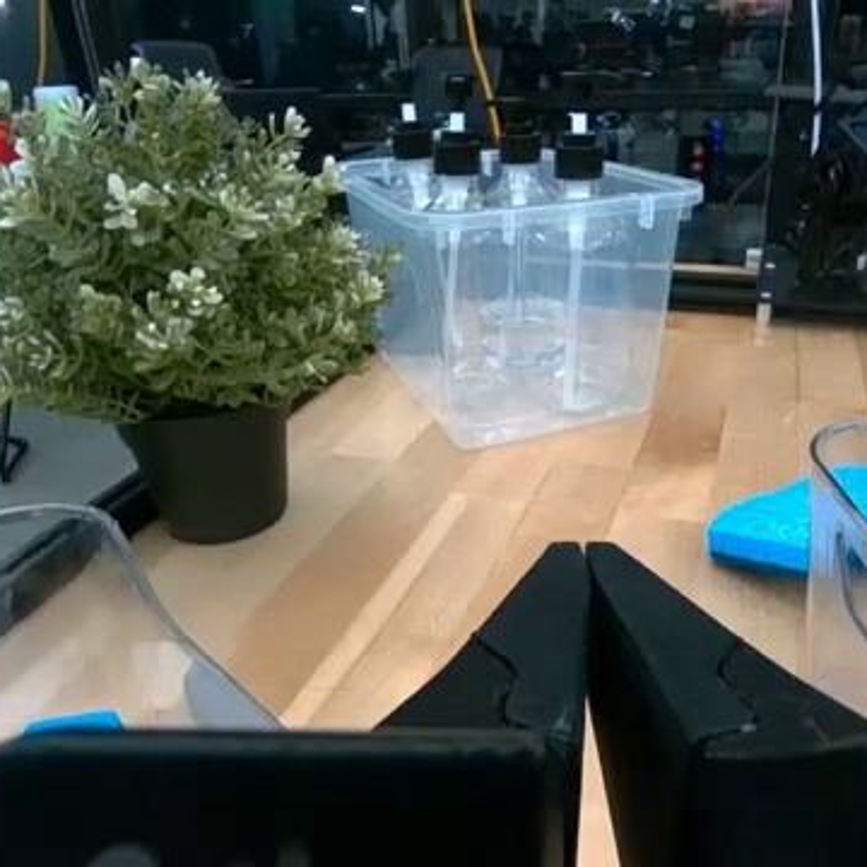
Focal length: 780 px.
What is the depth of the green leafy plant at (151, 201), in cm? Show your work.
True size: about 14.6 cm
Endpoints: (151, 68), (151, 417)
Apparent size = 417 - 68 = 349 px
Distance = focal length * true size / apparent size = 780 * 14.6 / 349 = 32.6 cm
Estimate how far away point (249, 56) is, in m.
3.710
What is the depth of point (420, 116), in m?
0.577
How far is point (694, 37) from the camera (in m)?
3.253
